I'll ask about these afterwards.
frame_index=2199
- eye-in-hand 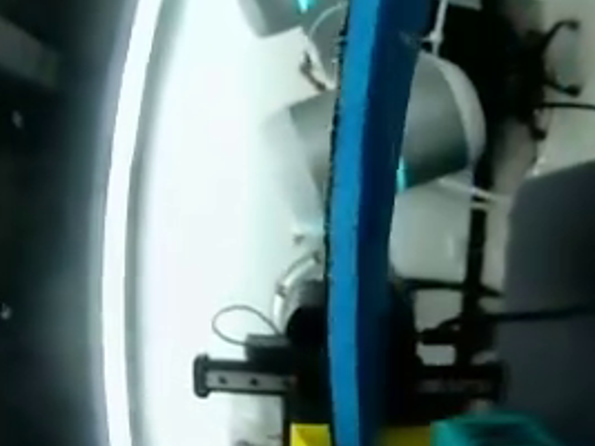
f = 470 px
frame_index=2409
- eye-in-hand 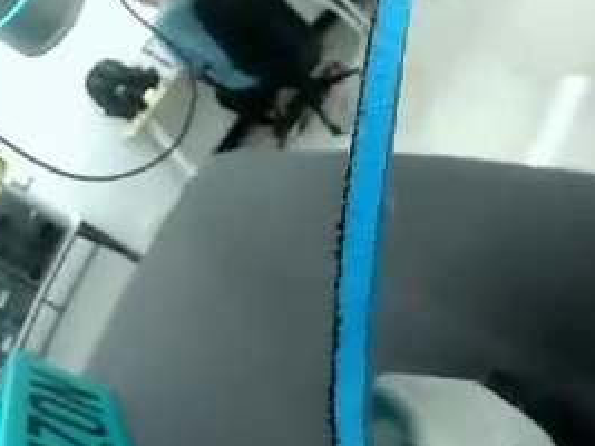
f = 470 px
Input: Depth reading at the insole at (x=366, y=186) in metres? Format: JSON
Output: {"estimate_m": 0.08}
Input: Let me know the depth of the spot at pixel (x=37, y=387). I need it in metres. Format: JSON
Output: {"estimate_m": 0.47}
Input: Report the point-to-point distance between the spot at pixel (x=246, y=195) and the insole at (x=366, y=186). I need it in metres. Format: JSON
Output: {"estimate_m": 0.52}
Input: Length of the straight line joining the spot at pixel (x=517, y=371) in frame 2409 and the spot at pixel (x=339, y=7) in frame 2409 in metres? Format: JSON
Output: {"estimate_m": 2.91}
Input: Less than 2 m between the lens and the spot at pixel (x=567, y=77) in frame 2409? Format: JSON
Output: {"estimate": true}
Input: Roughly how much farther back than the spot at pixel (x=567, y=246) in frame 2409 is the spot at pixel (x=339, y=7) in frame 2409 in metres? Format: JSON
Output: {"estimate_m": 2.52}
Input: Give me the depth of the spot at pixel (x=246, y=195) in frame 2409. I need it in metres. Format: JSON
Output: {"estimate_m": 0.60}
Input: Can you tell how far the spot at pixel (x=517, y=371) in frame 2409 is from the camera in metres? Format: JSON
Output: {"estimate_m": 0.21}
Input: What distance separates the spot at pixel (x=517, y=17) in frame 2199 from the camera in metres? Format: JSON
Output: {"estimate_m": 2.58}
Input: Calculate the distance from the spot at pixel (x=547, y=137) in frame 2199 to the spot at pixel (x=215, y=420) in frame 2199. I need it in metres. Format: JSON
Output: {"estimate_m": 2.84}
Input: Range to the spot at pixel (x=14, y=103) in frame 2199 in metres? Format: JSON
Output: {"estimate_m": 2.72}
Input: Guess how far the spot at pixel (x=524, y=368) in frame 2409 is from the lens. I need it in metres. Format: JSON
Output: {"estimate_m": 0.20}
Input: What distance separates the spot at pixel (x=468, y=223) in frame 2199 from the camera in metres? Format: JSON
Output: {"estimate_m": 3.01}
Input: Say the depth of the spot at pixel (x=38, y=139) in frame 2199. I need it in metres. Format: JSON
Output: {"estimate_m": 2.96}
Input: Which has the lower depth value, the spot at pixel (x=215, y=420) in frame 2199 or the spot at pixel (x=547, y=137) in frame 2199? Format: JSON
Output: {"estimate": "spot at pixel (x=547, y=137) in frame 2199"}
